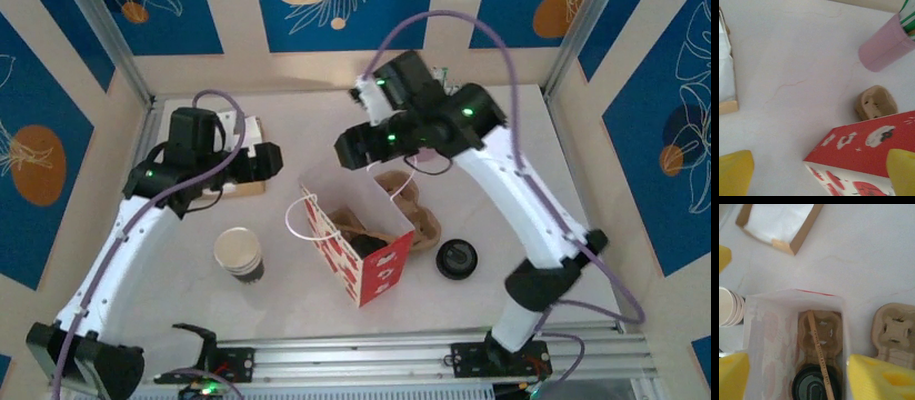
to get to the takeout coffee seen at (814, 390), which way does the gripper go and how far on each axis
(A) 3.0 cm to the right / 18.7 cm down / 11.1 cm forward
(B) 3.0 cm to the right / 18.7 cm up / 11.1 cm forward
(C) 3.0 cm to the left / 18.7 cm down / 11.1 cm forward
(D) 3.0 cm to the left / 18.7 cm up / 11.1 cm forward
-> A
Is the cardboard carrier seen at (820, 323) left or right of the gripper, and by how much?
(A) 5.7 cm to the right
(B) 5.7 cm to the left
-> A
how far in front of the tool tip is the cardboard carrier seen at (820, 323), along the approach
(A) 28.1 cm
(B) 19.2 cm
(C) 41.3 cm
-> A
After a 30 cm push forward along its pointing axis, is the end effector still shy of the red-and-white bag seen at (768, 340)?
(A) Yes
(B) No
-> B
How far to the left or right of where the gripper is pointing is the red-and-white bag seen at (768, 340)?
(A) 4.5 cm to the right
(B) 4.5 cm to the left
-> B
